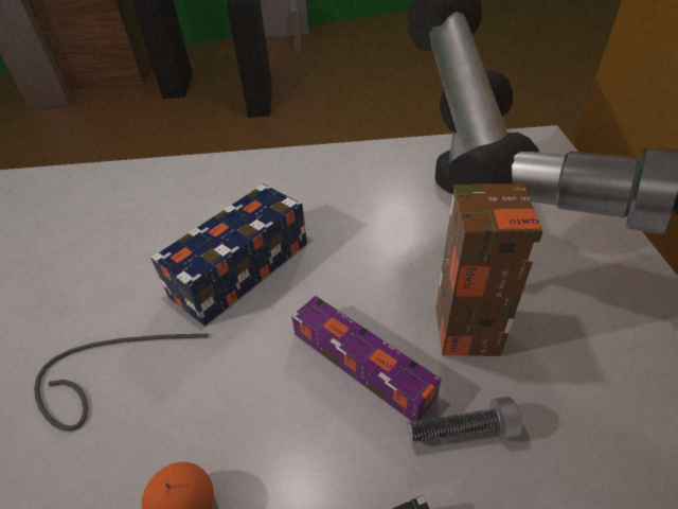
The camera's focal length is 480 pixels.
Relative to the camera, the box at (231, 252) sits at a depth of 57.5 cm.
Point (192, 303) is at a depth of 56.9 cm.
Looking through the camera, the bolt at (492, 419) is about 46.2 cm away.
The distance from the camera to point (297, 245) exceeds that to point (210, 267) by 11.2 cm.
